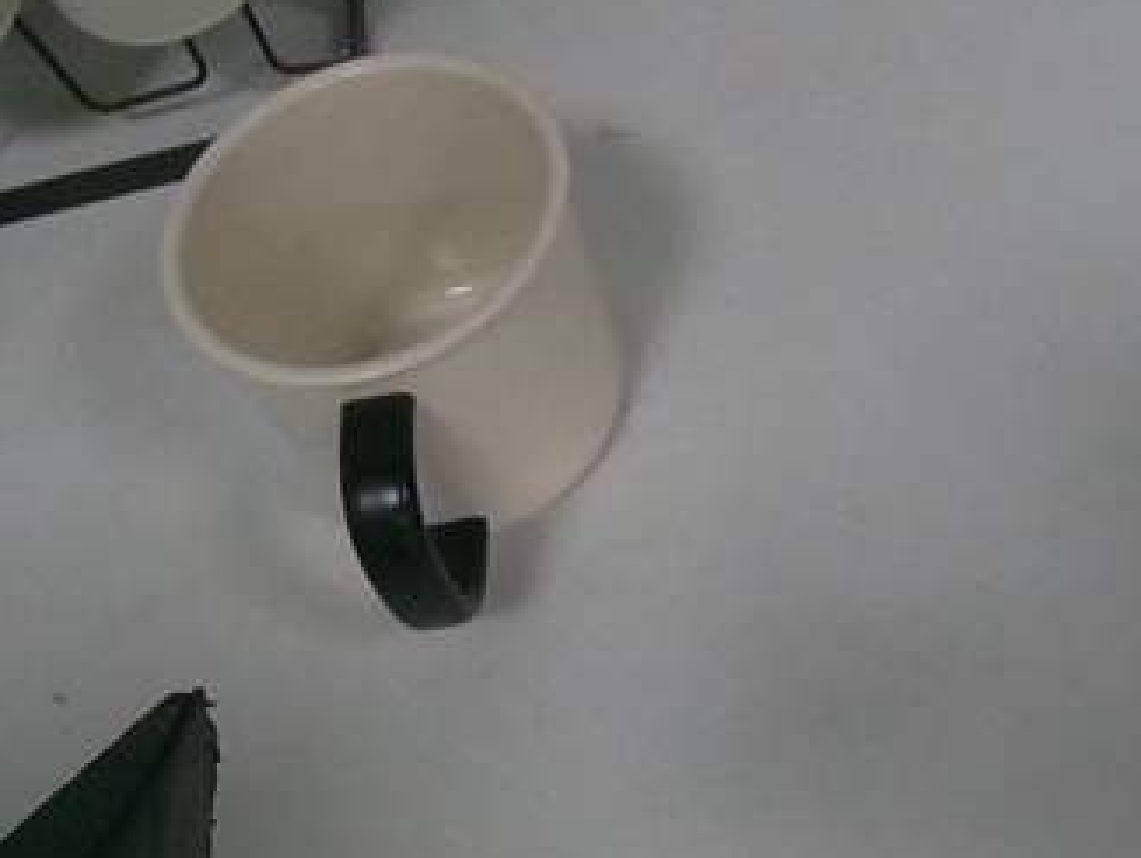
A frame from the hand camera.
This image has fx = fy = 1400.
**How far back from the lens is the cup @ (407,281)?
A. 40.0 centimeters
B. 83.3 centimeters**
A.

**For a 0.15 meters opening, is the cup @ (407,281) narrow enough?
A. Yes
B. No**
A.

